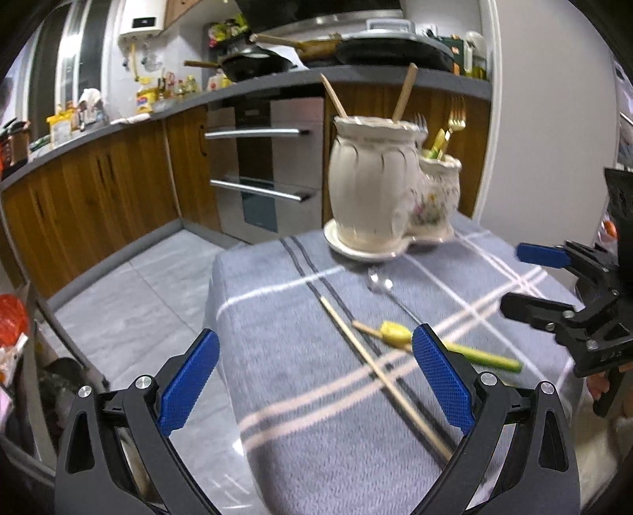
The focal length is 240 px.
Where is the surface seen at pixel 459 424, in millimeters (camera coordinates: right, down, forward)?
(47, 53, 57)

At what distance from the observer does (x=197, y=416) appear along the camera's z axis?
540 mm

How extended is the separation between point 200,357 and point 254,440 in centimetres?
8.1

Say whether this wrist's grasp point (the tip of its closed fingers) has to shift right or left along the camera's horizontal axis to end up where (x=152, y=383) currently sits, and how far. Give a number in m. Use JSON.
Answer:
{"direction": "left", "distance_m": 0.055}

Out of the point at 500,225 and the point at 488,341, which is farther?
the point at 500,225

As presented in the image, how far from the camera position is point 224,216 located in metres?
1.101

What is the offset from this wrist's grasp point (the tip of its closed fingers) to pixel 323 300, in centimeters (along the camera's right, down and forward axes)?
(0.7, 0.1, 9.3)

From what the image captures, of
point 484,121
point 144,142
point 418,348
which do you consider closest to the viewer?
point 418,348

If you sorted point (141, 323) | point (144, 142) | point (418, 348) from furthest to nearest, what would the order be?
point (144, 142)
point (141, 323)
point (418, 348)

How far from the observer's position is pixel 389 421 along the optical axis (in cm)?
13.0

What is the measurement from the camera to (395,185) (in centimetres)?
20.6

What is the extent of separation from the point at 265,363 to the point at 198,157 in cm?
115.2

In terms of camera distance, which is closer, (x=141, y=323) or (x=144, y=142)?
(x=141, y=323)

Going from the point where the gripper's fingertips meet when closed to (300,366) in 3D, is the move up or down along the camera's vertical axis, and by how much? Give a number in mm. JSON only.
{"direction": "down", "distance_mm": 42}

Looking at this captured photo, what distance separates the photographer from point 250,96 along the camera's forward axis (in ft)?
2.320

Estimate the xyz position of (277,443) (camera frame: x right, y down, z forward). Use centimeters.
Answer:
(-2.4, 11.1, 11.8)

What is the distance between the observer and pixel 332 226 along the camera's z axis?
30.3 cm

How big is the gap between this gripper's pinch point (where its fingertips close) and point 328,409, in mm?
64

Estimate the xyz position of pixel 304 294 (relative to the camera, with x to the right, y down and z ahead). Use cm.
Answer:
(-1.1, 3.1, 23.4)

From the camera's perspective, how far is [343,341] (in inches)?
7.42

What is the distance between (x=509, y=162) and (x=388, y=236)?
33.3 cm

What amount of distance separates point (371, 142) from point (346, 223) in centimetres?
8.9

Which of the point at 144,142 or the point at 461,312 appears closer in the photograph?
the point at 461,312

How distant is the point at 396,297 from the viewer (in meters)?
0.231

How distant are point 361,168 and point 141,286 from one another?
1218 mm

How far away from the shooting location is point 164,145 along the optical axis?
3.642 ft

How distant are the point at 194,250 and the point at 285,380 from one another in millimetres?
1287
